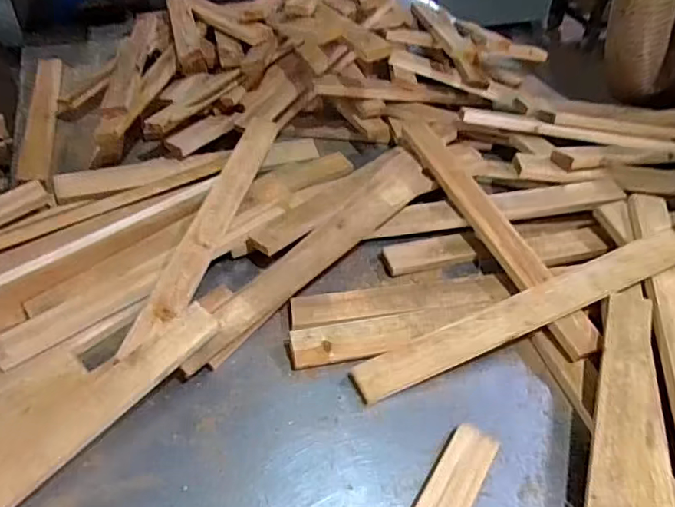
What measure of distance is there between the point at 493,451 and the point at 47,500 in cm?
51.2

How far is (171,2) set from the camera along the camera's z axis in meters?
1.244

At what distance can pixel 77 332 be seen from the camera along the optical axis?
26.25 inches

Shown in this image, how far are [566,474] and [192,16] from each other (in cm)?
118.7

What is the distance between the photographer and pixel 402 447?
61.3 centimetres

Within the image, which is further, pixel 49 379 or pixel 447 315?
pixel 447 315

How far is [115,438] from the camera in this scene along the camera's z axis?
580 millimetres

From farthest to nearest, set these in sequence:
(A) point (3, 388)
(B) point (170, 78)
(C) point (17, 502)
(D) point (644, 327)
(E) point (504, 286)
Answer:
(B) point (170, 78) → (E) point (504, 286) → (D) point (644, 327) → (A) point (3, 388) → (C) point (17, 502)

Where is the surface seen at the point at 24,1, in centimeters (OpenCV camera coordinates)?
(-138.5, -111.2, 208.9)

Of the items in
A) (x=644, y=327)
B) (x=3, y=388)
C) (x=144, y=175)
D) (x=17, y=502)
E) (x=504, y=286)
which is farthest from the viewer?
(x=144, y=175)

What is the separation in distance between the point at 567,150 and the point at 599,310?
30.9 centimetres

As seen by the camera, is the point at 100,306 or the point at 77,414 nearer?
the point at 77,414

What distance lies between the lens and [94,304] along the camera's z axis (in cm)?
69.6

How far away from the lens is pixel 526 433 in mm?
645

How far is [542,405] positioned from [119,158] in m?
0.857

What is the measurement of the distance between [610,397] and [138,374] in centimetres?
57.4

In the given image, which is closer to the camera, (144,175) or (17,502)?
(17,502)

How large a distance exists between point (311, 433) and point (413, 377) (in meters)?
0.153

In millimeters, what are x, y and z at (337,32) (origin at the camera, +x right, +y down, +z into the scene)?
(-2, -422, 950)

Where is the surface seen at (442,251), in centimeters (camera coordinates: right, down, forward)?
(17.4, -0.3, 84.2)

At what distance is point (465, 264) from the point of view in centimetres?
83.1

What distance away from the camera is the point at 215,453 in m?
0.587

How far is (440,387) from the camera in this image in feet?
2.232
